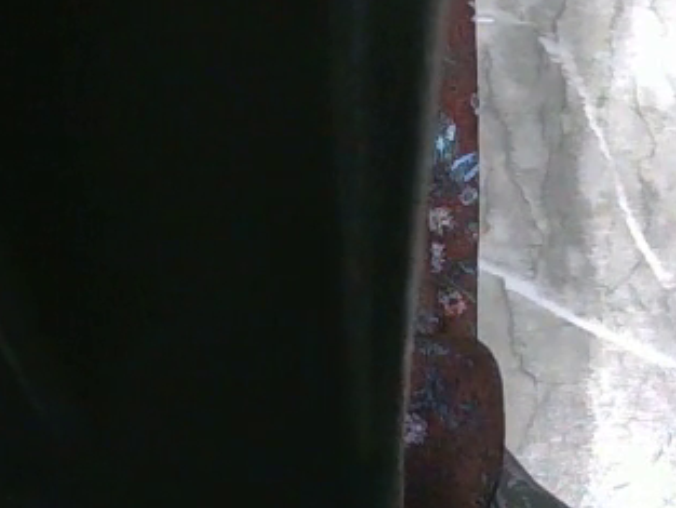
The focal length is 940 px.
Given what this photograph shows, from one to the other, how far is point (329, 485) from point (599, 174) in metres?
0.107

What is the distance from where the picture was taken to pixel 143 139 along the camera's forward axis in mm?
48

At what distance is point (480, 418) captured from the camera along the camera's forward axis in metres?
0.106

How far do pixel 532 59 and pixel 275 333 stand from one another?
114 millimetres

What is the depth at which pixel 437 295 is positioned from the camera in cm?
11.2

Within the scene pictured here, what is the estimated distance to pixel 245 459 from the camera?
63 mm

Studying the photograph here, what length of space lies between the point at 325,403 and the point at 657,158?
11.6 cm

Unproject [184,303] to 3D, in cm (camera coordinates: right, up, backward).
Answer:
(-0.9, -0.3, -5.4)

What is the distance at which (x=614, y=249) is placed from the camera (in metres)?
0.157

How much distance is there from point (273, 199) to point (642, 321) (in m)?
0.122

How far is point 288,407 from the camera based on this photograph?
60 mm

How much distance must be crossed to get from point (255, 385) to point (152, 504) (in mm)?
14

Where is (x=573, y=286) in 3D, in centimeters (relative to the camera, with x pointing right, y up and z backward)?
(4.0, -0.6, -15.7)

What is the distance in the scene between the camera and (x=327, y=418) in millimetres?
60

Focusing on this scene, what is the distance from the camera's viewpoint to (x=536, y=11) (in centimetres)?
15.7

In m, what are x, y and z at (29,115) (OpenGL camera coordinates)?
(-0.015, 0.007, -0.047)

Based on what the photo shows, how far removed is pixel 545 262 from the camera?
0.157m

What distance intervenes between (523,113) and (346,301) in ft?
0.365
